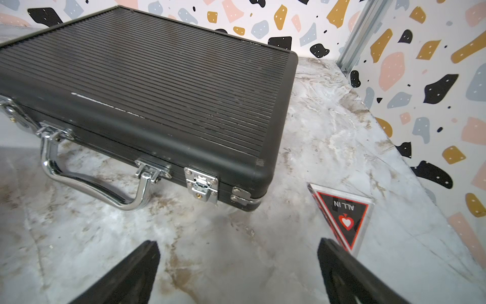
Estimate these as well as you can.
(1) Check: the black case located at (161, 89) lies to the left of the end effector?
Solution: yes
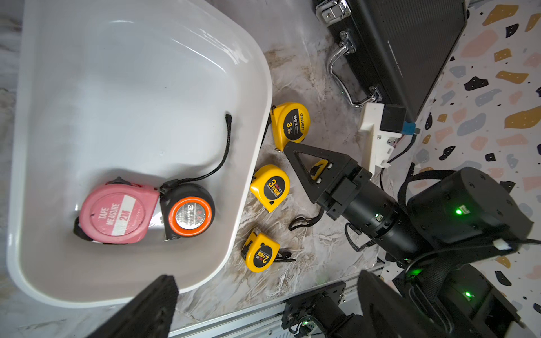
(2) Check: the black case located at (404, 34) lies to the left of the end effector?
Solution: no
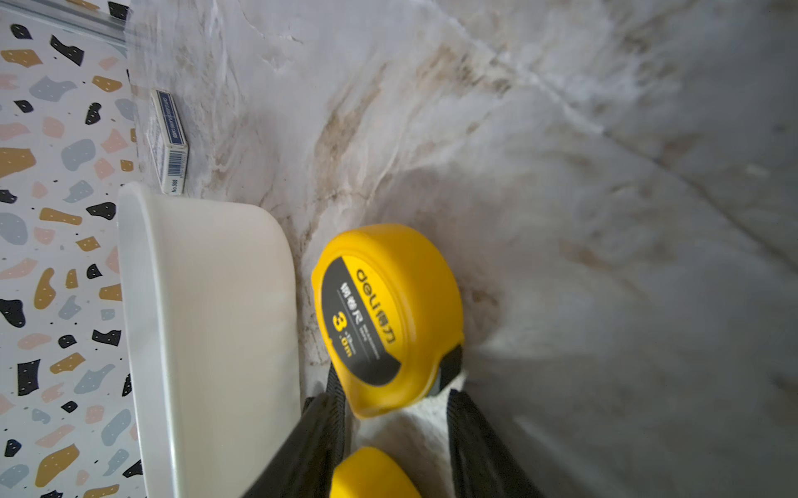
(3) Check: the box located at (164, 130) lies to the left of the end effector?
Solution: yes
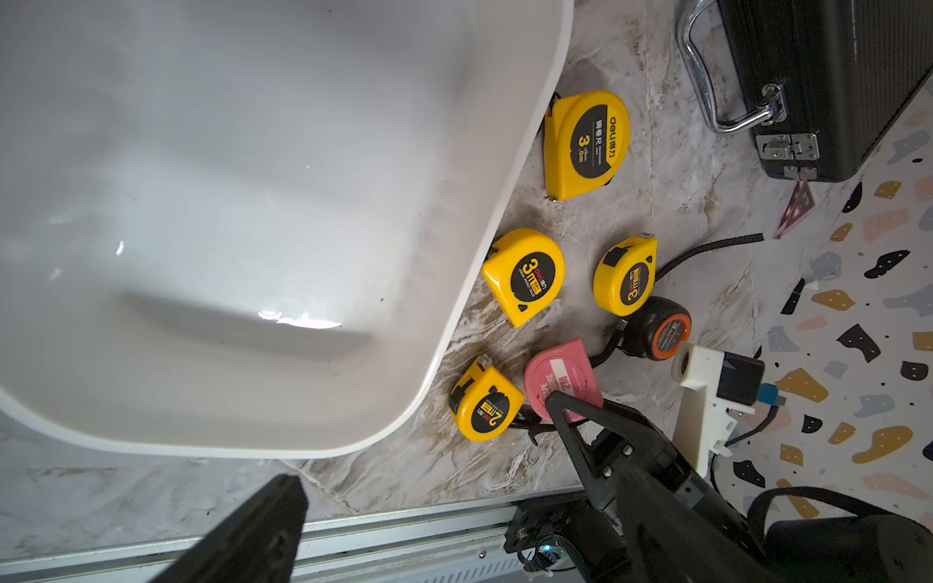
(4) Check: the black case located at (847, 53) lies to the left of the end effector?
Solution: no
